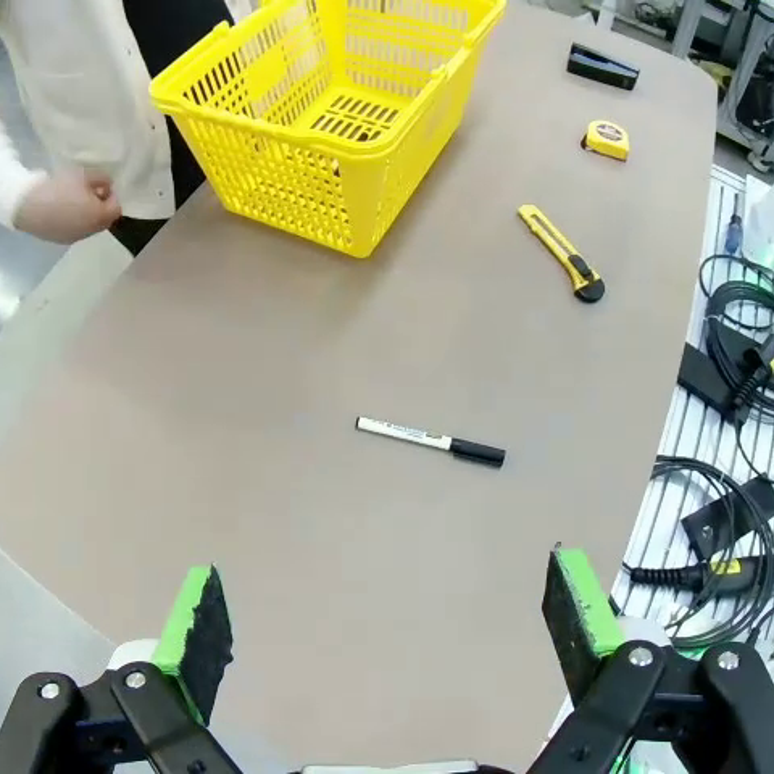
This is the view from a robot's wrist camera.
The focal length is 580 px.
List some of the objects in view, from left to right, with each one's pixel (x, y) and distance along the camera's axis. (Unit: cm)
1. yellow plastic basket: [320, 121], 72.4 cm
2. black and white marker: [468, 450], 51.2 cm
3. yellow utility knife: [587, 284], 58.8 cm
4. yellow tape measure: [605, 137], 68.4 cm

